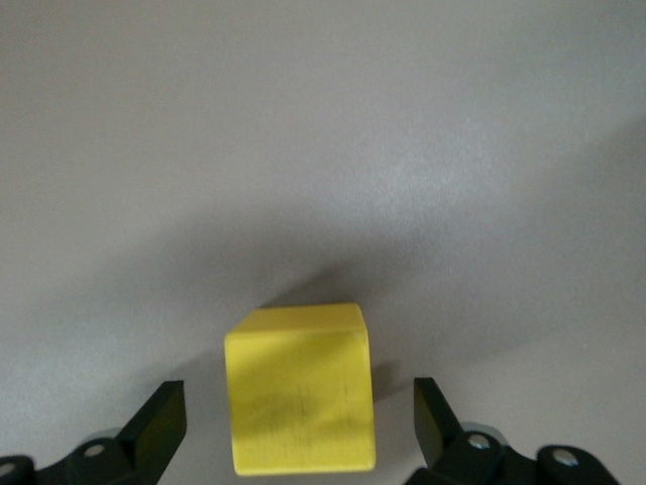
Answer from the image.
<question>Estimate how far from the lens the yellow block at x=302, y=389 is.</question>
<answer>About 14.0 centimeters</answer>
